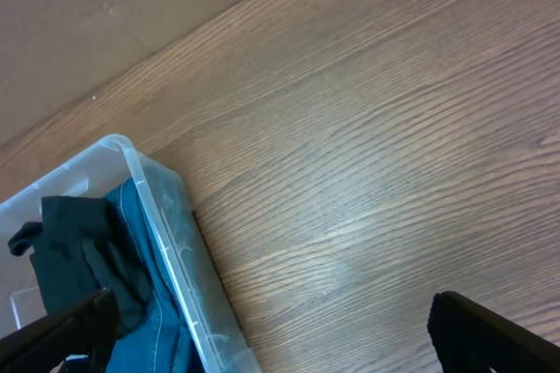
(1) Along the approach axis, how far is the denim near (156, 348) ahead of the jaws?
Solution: 21.5 cm
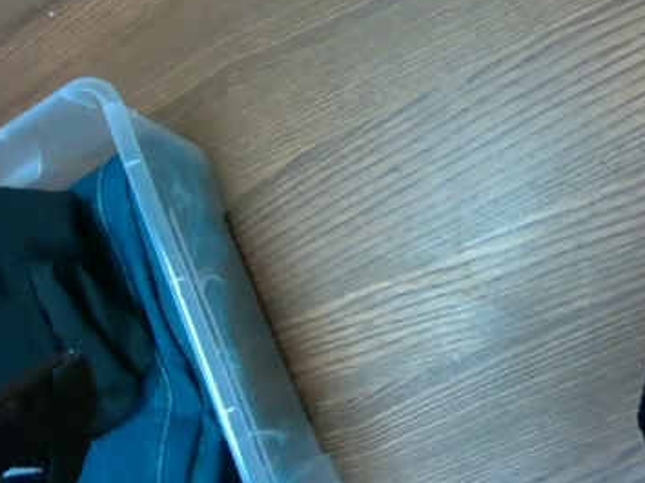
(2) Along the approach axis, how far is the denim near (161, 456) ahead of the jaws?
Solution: 21.5 cm
